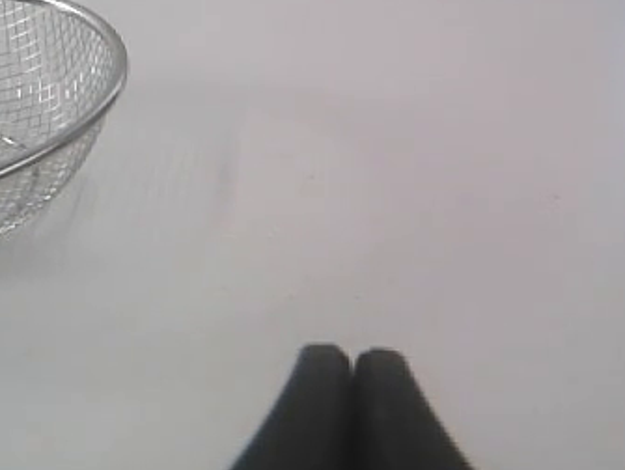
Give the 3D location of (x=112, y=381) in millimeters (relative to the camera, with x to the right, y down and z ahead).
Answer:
(-73, 53, 348)

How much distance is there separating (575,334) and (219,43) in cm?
31.4

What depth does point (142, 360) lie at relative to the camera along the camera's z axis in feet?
1.168

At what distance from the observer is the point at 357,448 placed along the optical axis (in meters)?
0.095

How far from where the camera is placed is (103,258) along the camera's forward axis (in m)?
0.406

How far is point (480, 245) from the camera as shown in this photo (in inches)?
15.90

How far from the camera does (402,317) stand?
36.9 cm

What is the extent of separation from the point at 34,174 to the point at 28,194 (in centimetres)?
1.6

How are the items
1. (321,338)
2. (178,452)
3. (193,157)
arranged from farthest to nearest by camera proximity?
(193,157), (321,338), (178,452)

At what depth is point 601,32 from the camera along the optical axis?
571mm

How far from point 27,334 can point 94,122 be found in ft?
0.286

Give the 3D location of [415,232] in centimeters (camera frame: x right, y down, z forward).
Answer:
(4.6, -0.1, 41.3)

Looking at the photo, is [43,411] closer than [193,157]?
Yes

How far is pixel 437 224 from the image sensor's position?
1.369 feet

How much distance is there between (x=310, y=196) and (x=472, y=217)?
0.077m

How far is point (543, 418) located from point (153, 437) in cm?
13.5

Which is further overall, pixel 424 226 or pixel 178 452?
pixel 424 226

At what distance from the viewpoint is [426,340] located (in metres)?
0.358

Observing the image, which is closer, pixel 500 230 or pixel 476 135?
pixel 500 230

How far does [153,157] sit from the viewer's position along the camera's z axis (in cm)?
47.0

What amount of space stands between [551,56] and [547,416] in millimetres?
287

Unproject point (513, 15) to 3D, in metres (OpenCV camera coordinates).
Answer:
(0.133, -0.145, 0.596)

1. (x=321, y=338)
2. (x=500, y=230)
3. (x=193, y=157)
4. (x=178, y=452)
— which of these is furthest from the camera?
(x=193, y=157)
